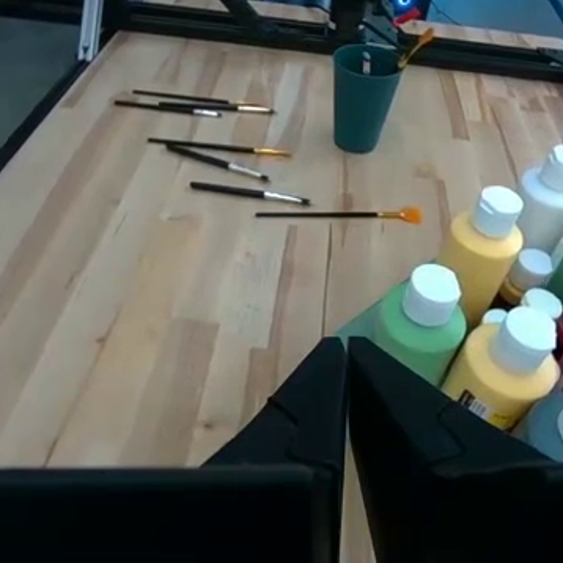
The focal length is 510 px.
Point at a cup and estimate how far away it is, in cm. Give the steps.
Pixel: (364, 91)
Endpoints: (334, 99), (392, 99)
Span in pixels = 392 - 334 = 58 px
Physical span: about 6.6 cm
Depth = focal length * physical span / span in pixels = 510 * 6.6 / 58 = 58.0 cm
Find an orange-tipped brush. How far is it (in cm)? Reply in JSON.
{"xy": [409, 214], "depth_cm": 55.7}
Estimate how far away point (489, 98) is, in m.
0.754
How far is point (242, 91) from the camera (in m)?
0.703
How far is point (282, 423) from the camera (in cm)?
6.8
